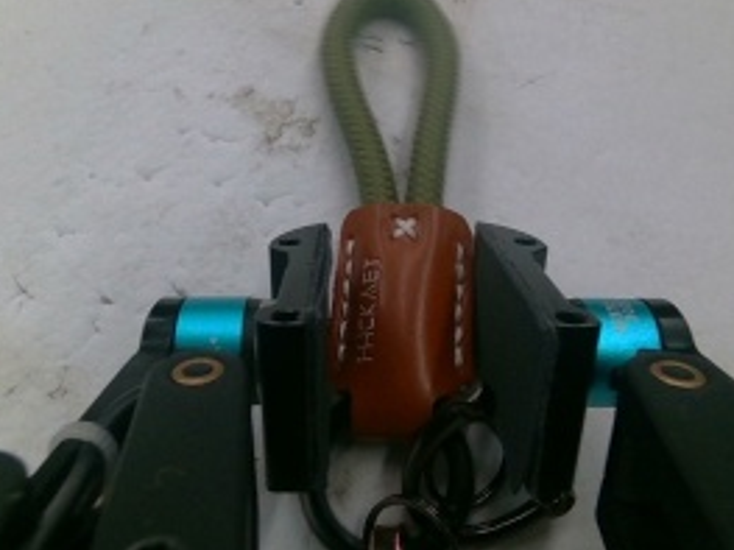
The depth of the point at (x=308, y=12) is 14.6 cm.
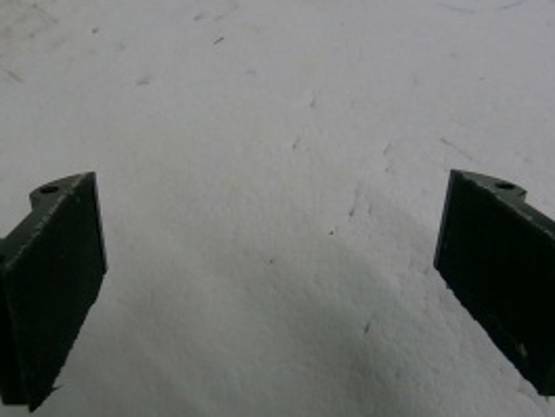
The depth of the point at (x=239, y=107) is 14.7 cm.
